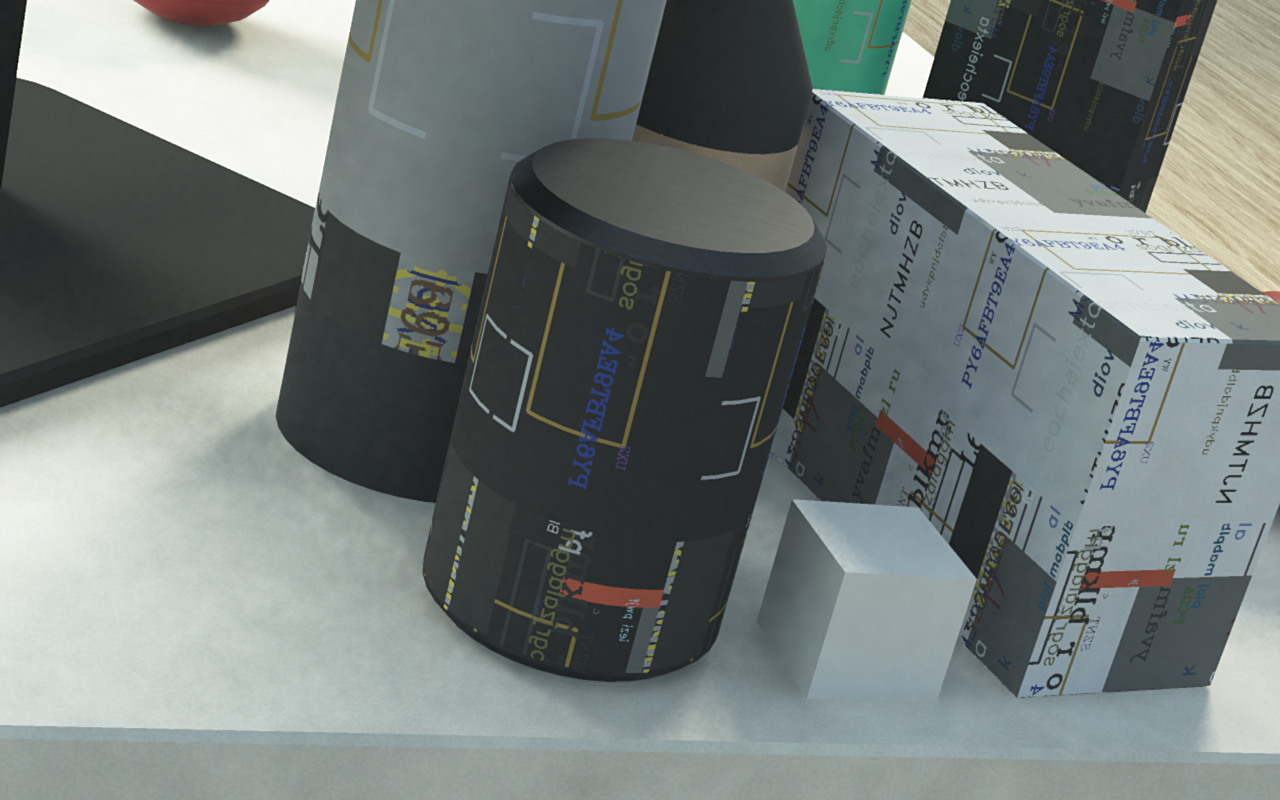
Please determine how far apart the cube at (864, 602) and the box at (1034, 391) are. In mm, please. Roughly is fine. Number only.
72
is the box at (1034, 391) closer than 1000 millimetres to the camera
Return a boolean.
true
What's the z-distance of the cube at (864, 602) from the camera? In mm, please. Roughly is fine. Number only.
588
